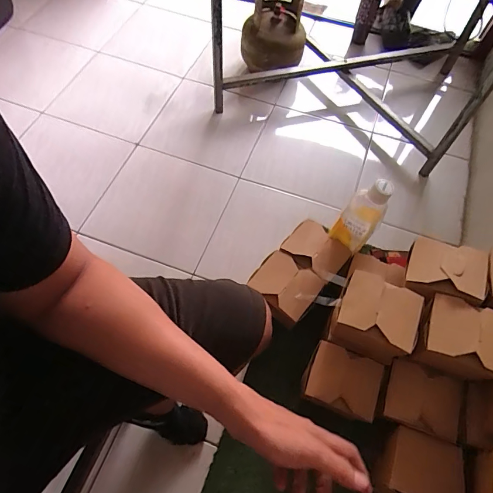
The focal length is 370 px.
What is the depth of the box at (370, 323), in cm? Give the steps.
Edges: (334, 309), (414, 346)
Physical span ≈ 12.1 cm
Apparent span = √((414 − 334)² + (346 − 309)²) = 88 px
Distance from the camera = focal length × physical span / apparent span = 370 × 12.1 / 88 = 50.9 cm
